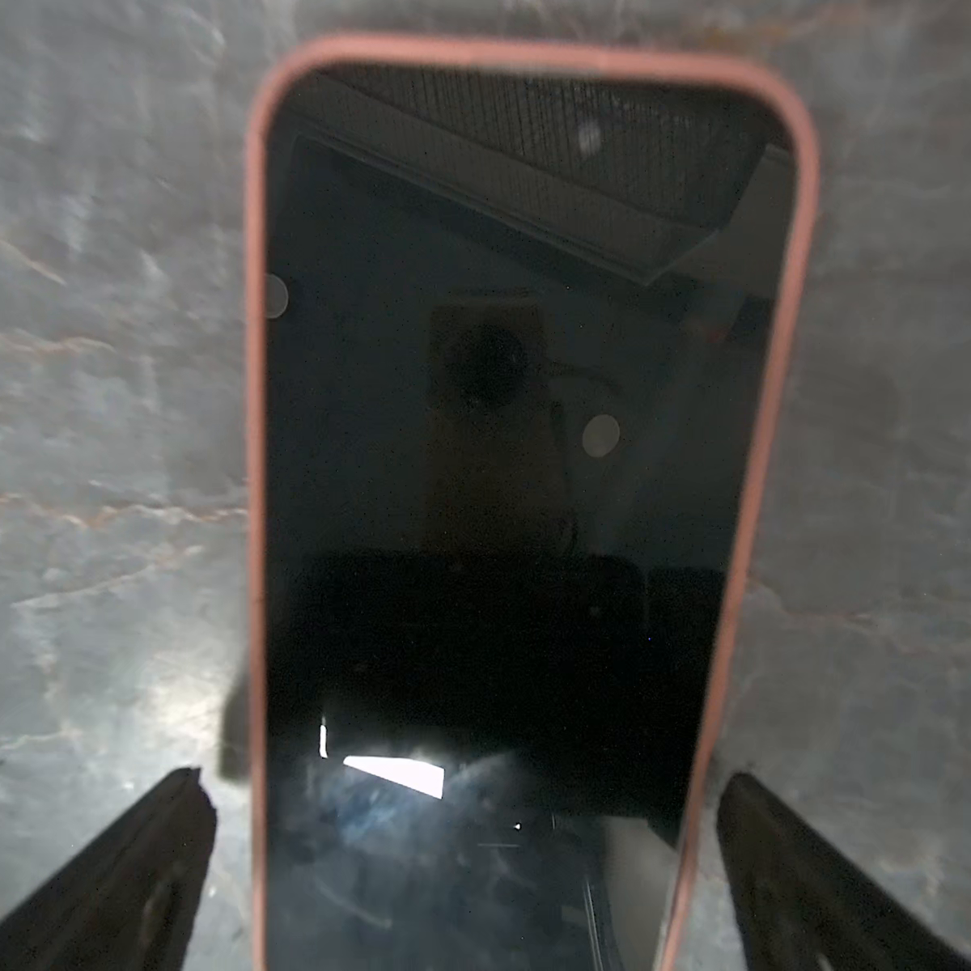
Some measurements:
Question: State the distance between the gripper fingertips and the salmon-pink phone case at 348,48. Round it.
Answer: roughly 0.11 m

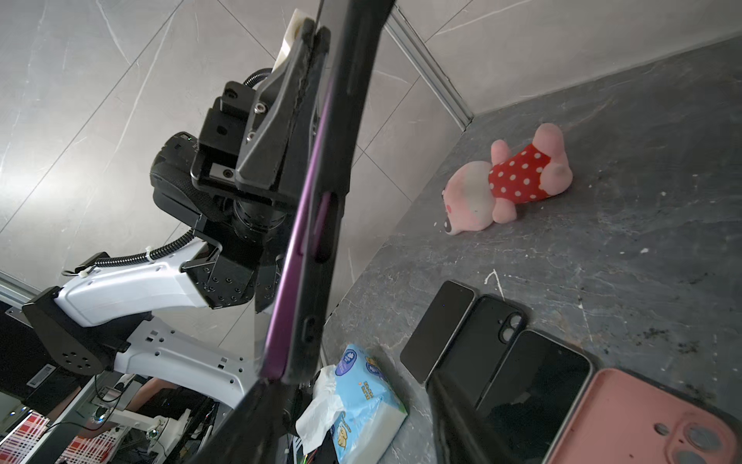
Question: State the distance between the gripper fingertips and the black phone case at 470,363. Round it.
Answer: roughly 0.29 m

